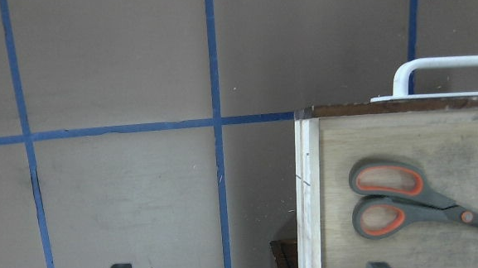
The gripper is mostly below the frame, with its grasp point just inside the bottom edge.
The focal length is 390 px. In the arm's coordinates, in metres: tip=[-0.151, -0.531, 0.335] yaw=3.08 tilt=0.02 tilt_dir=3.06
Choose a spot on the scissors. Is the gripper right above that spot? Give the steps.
Scissors: at (399, 198)
Spot straight below the gripper: (229, 148)
Error right in the picture: about 0.161 m
Error up in the picture: about -0.035 m
Picture right, in the arm's axes = (cos(yaw), sin(yaw)) = (cos(3.08), sin(3.08)) = (-0.998, 0.062)
Picture up, in the arm's axes = (-sin(yaw), cos(yaw)) = (-0.062, -0.998)
Move = error right * picture right + error up * picture up = 0.161 * (-0.998, 0.062) + (-0.035) * (-0.062, -0.998) = (-0.159, 0.045) m
New position = tip + move = (-0.151, -0.531) + (-0.159, 0.045) = (-0.310, -0.486) m
Distance to move = sqrt((-0.159)^2 + 0.045^2) = 0.165 m
Lined up (within 0.02 m)? 0.165 >= 0.02, so no
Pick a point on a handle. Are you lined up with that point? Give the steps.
Handle: at (467, 61)
Spot straight below the gripper: (229, 148)
Error right in the picture: about 0.211 m
Error up in the picture: about 0.093 m
Picture right, in the arm's axes = (cos(yaw), sin(yaw)) = (cos(3.08), sin(3.08)) = (-0.998, 0.062)
Picture up, in the arm's axes = (-sin(yaw), cos(yaw)) = (-0.062, -0.998)
Move = error right * picture right + error up * picture up = 0.211 * (-0.998, 0.062) + 0.093 * (-0.062, -0.998) = (-0.216, -0.080) m
New position = tip + move = (-0.151, -0.531) + (-0.216, -0.080) = (-0.367, -0.611) m
Distance to move = sqrt((-0.216)^2 + (-0.080)^2) = 0.230 m
Lined up (within 0.02 m)? 0.230 >= 0.02, so no
